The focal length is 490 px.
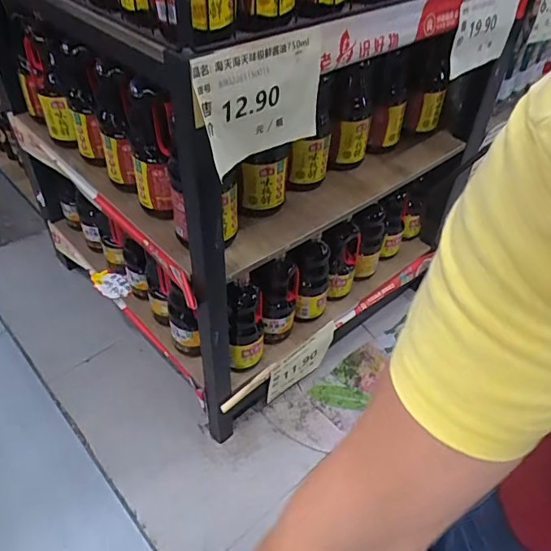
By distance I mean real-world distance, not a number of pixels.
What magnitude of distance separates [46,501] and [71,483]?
58 millimetres

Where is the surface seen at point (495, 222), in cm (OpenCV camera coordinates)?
(9.9, -2.4, 22.0)

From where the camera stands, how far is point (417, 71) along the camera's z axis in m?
1.197

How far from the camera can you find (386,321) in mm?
1546

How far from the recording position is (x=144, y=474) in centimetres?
113.1

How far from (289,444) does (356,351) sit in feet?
1.208

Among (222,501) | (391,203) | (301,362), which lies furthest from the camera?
(391,203)

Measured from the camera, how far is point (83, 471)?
1.141 metres

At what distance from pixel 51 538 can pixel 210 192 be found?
821 millimetres

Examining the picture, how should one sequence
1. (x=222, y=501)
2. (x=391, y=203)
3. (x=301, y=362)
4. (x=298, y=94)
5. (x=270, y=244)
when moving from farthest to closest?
(x=391, y=203) > (x=301, y=362) > (x=222, y=501) > (x=270, y=244) > (x=298, y=94)

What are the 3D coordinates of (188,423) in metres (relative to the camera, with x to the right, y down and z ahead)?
(-0.221, 0.376, 1.235)

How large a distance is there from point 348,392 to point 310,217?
21.80 inches

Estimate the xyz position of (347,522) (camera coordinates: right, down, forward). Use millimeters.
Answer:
(39, 134, 264)

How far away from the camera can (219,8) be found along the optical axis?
589 mm

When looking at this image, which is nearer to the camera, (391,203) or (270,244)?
(270,244)

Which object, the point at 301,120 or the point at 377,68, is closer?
the point at 301,120

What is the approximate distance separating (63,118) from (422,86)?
3.042ft

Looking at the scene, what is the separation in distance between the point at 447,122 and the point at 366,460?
1268mm

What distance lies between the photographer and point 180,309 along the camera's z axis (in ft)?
3.308

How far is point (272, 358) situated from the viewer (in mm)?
1134

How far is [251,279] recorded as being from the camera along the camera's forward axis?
3.114 ft

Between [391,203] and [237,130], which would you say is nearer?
[237,130]

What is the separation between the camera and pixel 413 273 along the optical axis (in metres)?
1.497
